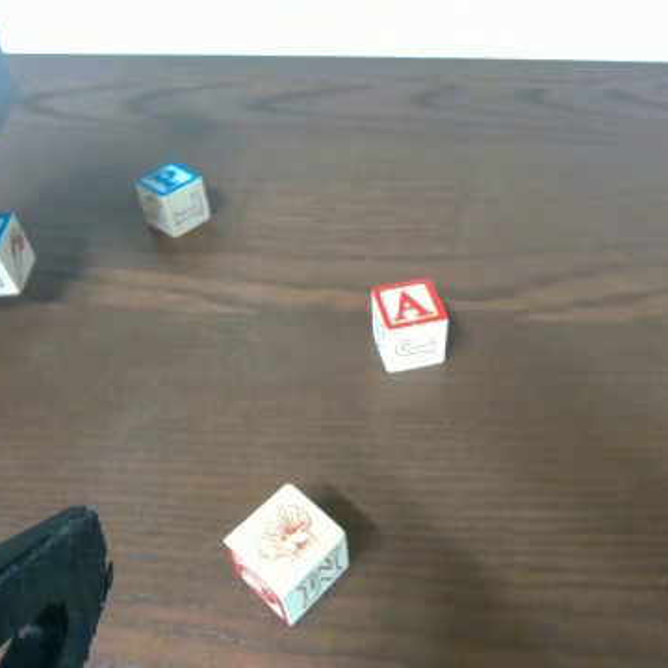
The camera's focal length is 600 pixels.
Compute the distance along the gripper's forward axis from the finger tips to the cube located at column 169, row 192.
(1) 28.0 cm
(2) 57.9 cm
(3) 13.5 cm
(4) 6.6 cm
(1)
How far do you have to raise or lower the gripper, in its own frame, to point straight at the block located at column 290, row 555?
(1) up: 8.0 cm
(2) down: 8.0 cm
(2)
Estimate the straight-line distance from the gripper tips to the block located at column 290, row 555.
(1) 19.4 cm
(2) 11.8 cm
(2)
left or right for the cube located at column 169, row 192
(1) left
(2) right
(1)
